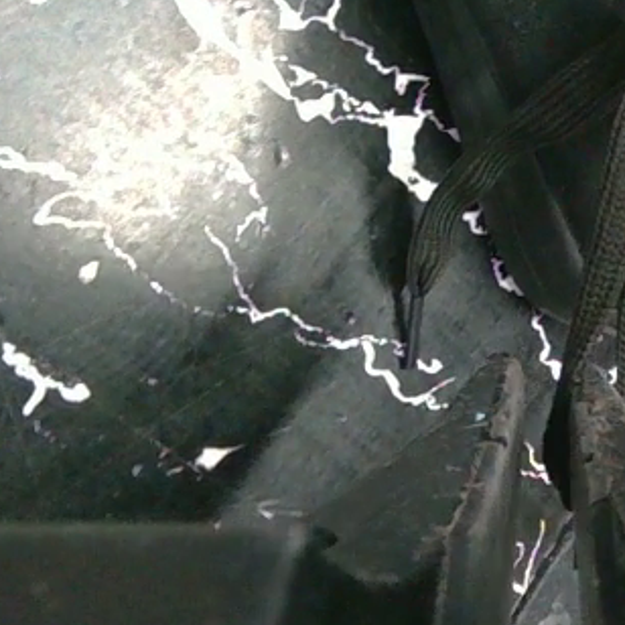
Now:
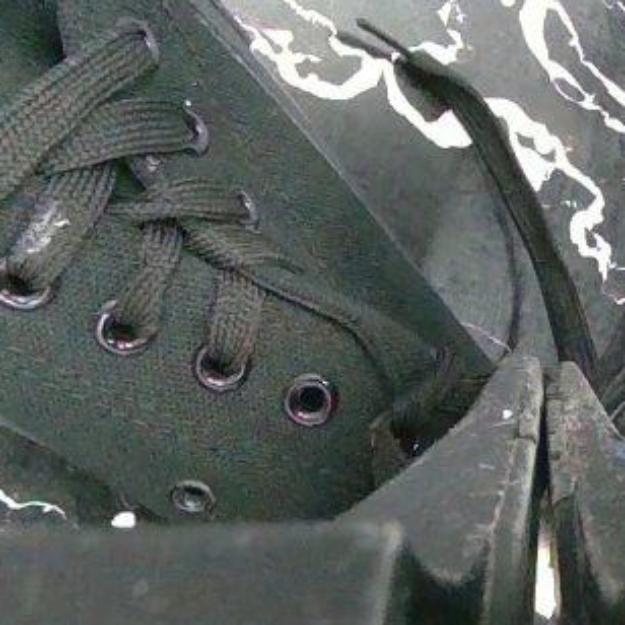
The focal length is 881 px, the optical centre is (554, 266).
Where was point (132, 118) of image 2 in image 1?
out of view
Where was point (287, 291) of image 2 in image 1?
out of view
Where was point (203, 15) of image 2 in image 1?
out of view
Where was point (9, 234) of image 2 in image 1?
out of view
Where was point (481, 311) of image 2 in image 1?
out of view
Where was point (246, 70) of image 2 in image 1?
out of view
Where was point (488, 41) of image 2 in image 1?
out of view
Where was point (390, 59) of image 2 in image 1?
out of view
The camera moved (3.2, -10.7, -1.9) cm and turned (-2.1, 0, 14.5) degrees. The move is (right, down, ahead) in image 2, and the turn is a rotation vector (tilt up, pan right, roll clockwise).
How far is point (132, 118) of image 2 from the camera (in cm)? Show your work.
Match in image 1: out of view, so can't triangulate
Estimated depth ≈ 14.3 cm
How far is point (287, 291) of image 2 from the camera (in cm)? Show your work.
Match in image 1: out of view, so can't triangulate
Estimated depth ≈ 15.2 cm
